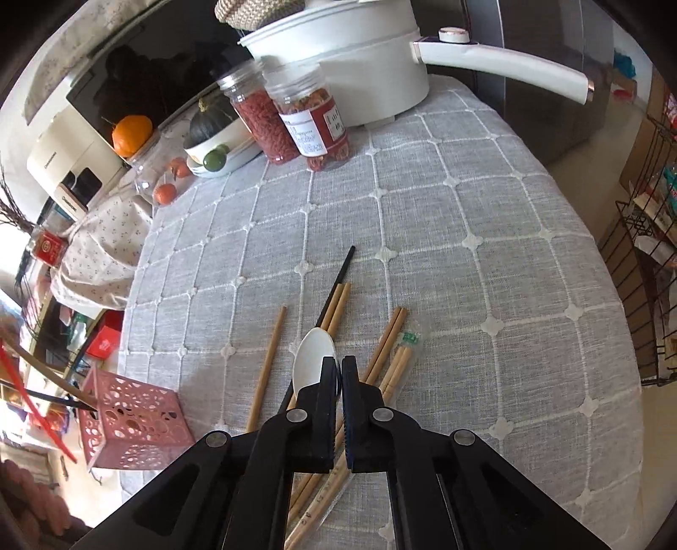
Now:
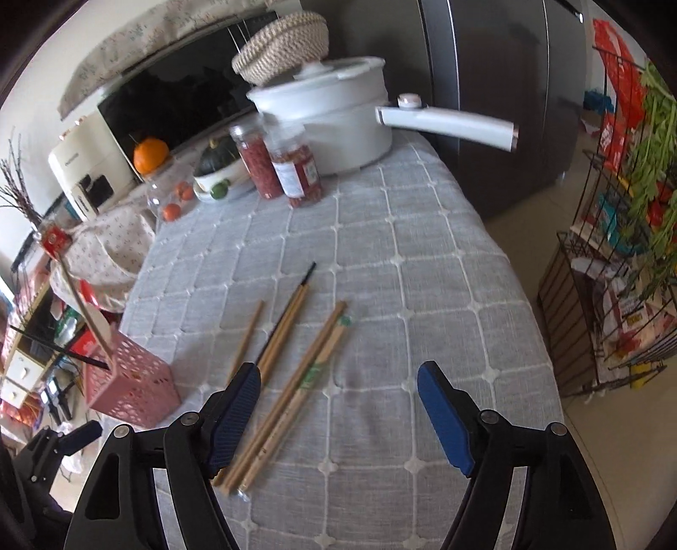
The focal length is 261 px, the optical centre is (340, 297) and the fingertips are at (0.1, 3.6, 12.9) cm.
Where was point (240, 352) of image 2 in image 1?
[261, 382]
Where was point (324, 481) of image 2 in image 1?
[386, 546]
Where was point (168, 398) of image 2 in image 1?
[179, 437]
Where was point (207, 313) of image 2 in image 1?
[214, 324]
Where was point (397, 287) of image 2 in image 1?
[476, 283]
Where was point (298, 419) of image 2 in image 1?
[352, 479]
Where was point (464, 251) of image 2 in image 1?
[552, 231]
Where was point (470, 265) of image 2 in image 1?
[562, 252]
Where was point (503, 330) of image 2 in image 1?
[604, 345]
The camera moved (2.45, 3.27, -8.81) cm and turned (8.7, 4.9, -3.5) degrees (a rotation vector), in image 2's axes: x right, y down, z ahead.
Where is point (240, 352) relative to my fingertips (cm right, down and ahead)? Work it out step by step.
In image 1: (261, 382)
Lens distortion: small
Corrected for the turn = (261, 382) rotated by (-8.7, -4.9, 3.5) degrees = (223, 426)
Shift in y = 426 − 352 = 74 px
Pixels from centre = 426 − 297 = 129 px
Depth = (focal length × move down − pixels from centre × move ahead) / shift = (261 × 3.27 − 129 × (-8.81)) / 74 = (853.47 − (-1136.49)) / 74 = 1989.96 / 74 = 26.9 cm
Right of the camera ≈ -11.1 cm
Down from the camera ≈ 6.0 cm
From the fingertips = (right, down, depth) − fingertips = (-11.1, 6.0, 26.9) − (0.1, 3.6, 12.9) = (-11.2, 2.4, 14.0) cm
Is that point where the fingertips would close? no
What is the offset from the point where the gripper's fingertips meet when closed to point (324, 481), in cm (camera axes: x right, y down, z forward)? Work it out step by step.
In image 1: (386, 546)
Lens distortion: too large to triangulate
Estimated depth ≈ 17.6 cm
Right of the camera ≈ -1.3 cm
Down from the camera ≈ 15.1 cm
From the fingertips = (right, down, depth) − fingertips = (-1.3, 15.1, 17.6) − (0.1, 3.6, 12.9) = (-1.4, 11.5, 4.7) cm
Is that point where the fingertips would close? no
